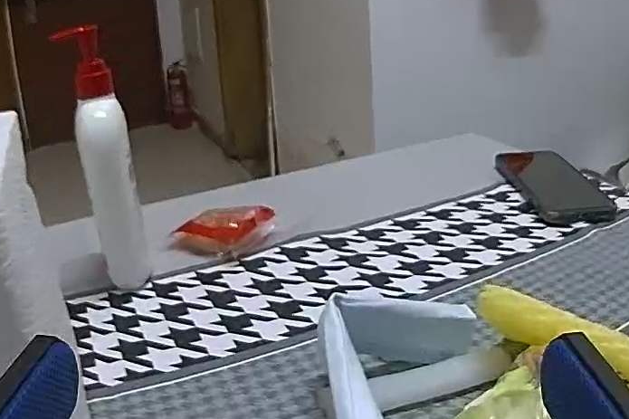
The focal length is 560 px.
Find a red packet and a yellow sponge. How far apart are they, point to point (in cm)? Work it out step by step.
Red packet: at (226, 226), depth ≈ 45.8 cm
Yellow sponge: at (546, 318), depth ≈ 25.6 cm
Difference in the image plane ≈ 18.9 cm
Depth difference = 45.8 − 25.6 = 20.2 cm
Straight-line distance = √(difference in the image plane² + depth difference²) = √(18.9² + 20.2²) = 27.7 cm
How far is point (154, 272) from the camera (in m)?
0.44
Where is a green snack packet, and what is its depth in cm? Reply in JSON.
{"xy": [497, 417], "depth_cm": 23.0}
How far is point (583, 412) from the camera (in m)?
0.09
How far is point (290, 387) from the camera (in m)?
0.30
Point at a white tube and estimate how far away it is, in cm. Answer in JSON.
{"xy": [430, 373], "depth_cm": 28.8}
